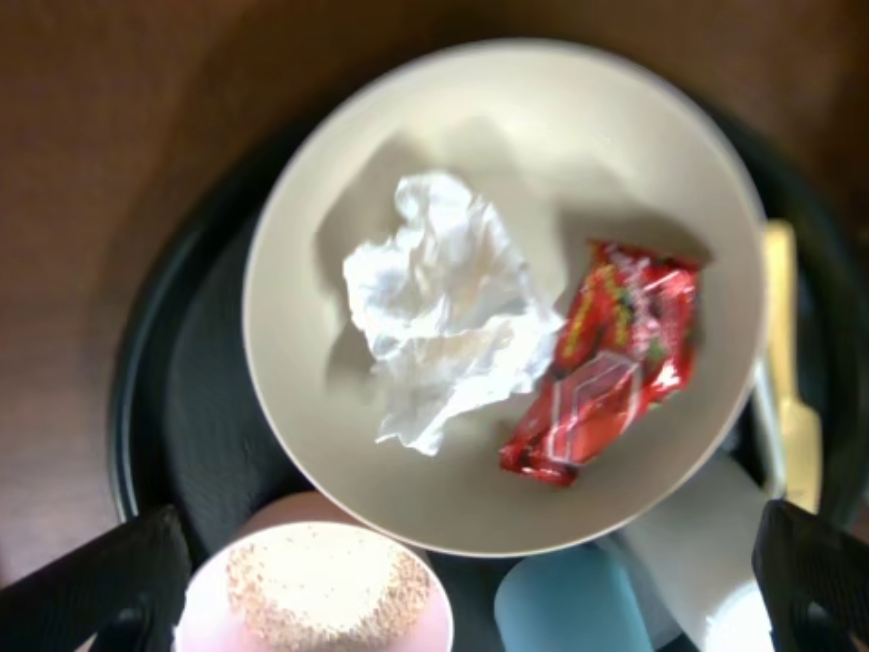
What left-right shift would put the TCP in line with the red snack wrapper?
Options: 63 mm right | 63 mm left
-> 63 mm right
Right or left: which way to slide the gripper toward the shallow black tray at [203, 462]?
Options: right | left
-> left
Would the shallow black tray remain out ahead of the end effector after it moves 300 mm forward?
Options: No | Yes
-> No
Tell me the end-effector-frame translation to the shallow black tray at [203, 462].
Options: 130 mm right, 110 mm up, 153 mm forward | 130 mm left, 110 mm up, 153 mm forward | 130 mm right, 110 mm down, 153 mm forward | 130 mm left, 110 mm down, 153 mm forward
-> 130 mm left, 110 mm down, 153 mm forward
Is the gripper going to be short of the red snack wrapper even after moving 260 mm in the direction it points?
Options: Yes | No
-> No
